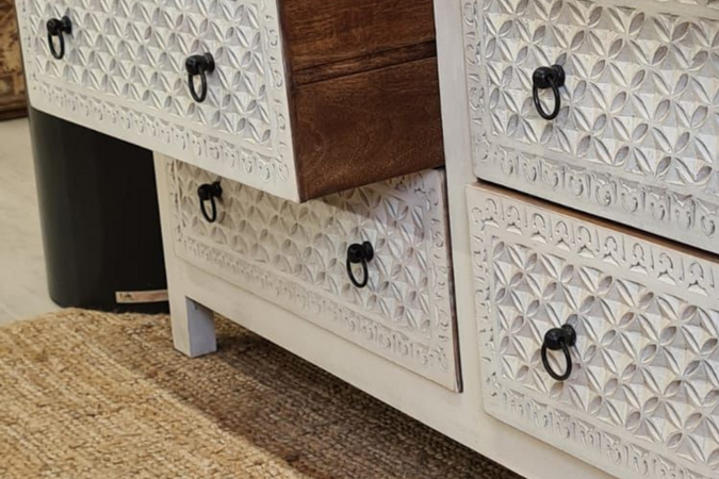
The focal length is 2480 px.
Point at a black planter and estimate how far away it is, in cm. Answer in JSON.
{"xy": [97, 217], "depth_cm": 329.4}
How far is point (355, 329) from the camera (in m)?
2.77
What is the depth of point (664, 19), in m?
2.27
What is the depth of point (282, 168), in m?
2.45
